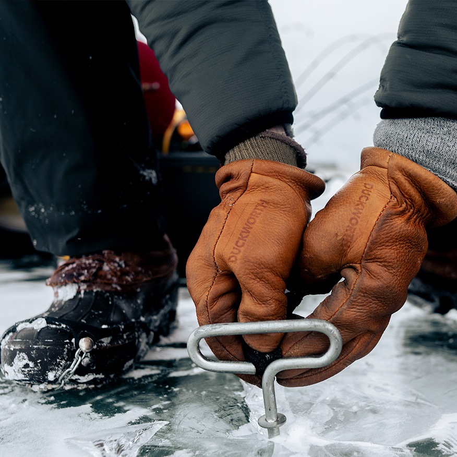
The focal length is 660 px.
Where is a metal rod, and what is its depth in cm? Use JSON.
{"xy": [273, 367], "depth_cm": 57.3}
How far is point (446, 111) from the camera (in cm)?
58.5
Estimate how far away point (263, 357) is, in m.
0.587
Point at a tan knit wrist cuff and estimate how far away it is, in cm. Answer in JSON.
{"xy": [268, 149], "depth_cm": 59.8}
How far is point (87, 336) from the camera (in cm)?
69.2
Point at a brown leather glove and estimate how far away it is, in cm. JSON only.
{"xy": [250, 250], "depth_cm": 56.3}
